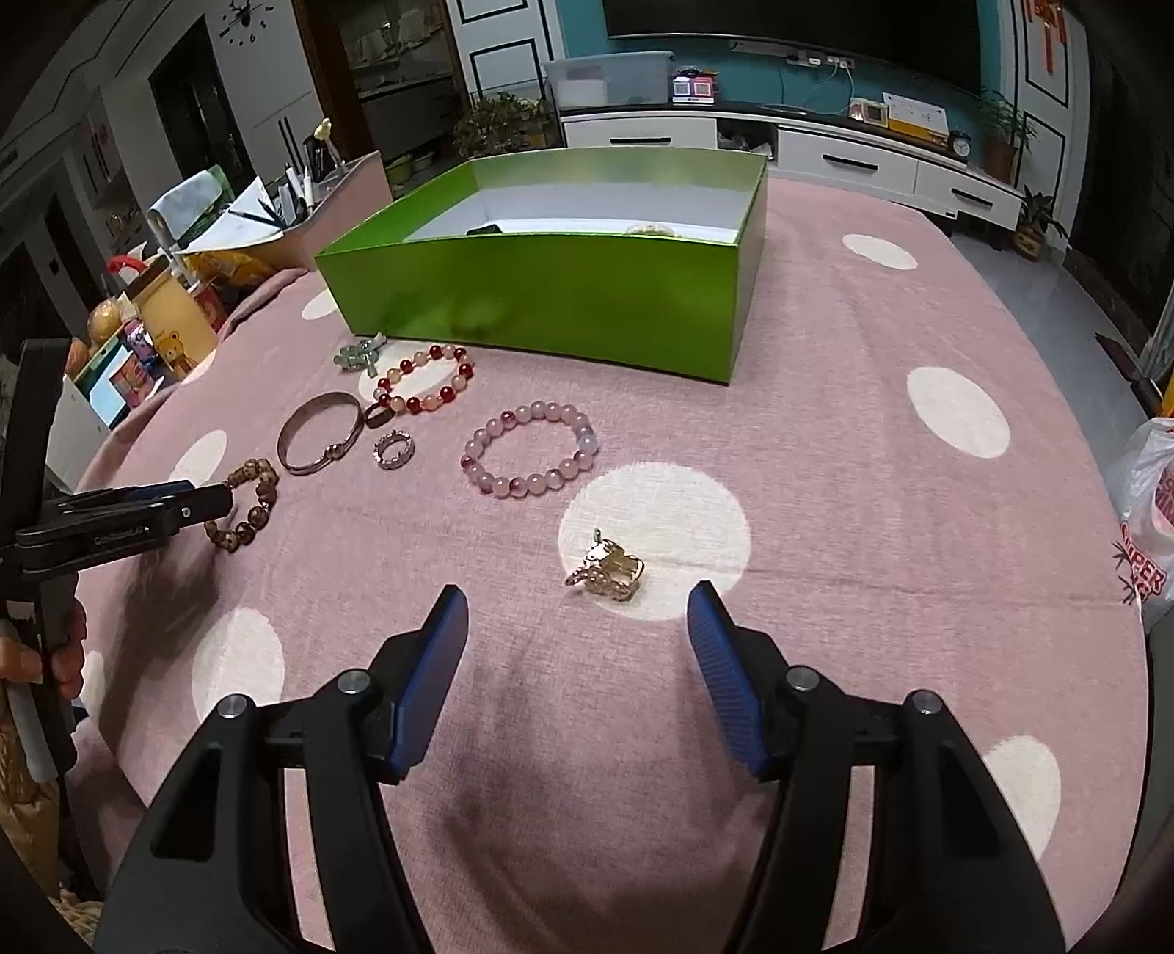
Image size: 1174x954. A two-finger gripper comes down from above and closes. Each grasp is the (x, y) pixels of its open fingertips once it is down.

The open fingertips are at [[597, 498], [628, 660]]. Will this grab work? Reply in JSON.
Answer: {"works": true}

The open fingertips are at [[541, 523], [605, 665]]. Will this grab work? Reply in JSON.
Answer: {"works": false, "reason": "slips"}

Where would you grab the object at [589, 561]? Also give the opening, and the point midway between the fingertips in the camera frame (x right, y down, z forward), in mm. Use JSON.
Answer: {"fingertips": [[588, 618], [628, 531]], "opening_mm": 37, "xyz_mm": [10, 34, 157]}

